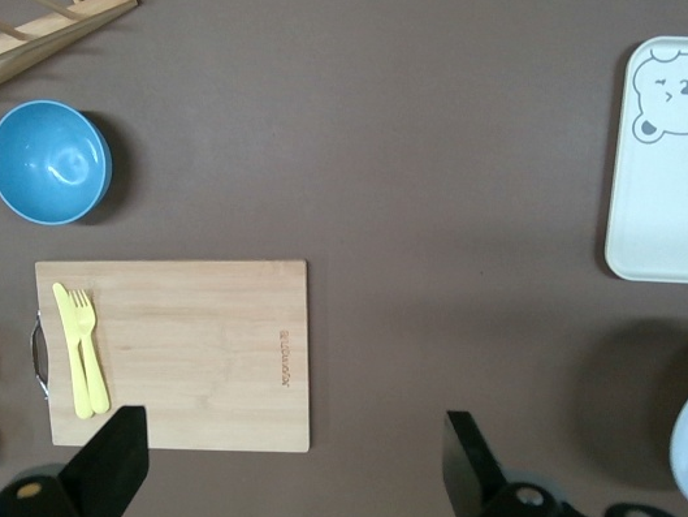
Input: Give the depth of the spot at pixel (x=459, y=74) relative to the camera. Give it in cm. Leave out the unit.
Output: 56.3
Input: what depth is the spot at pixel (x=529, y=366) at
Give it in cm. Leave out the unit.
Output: 61.3
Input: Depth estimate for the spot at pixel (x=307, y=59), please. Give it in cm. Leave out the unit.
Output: 56.3
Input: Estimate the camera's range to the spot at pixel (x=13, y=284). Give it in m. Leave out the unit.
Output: 0.612
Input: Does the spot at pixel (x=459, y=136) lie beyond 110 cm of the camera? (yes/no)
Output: no
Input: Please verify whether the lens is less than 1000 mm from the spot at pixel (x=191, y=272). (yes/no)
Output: yes
